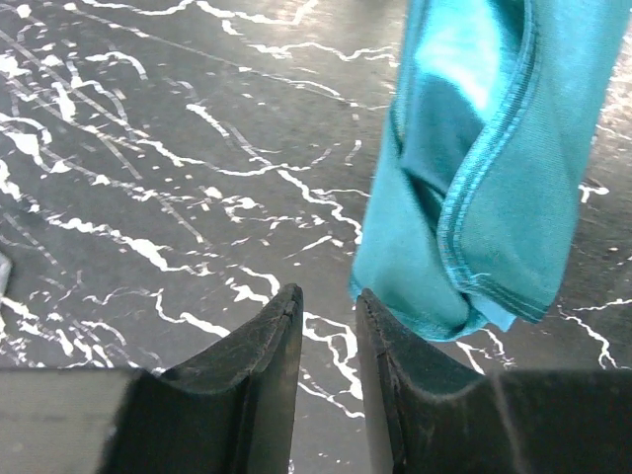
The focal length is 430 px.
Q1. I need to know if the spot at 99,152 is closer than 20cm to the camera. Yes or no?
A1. No.

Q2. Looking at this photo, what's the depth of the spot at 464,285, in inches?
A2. 6.5

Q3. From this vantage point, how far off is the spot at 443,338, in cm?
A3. 19.8

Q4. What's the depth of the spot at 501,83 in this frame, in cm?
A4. 14.0

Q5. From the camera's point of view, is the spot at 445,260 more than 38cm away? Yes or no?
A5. No.

